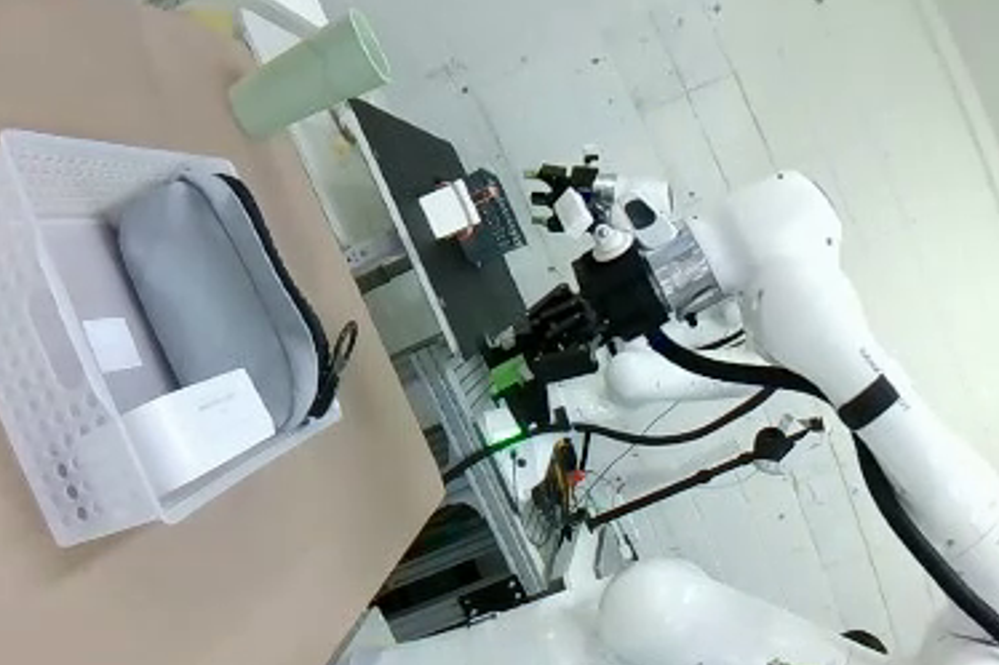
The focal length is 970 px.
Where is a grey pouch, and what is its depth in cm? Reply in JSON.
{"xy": [207, 284], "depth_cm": 63.9}
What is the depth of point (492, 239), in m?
2.531
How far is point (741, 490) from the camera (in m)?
3.397
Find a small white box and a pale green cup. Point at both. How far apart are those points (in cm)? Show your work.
Small white box: at (215, 425), depth ≈ 53.6 cm
Pale green cup: at (313, 76), depth ≈ 96.3 cm
Gap across the image ≈ 35.6 cm
Depth gap = 96.3 − 53.6 = 42.7 cm
Total distance = √(gap across the image² + depth gap²) = √(35.6² + 42.7²) = 55.6 cm
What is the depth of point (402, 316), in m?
2.272
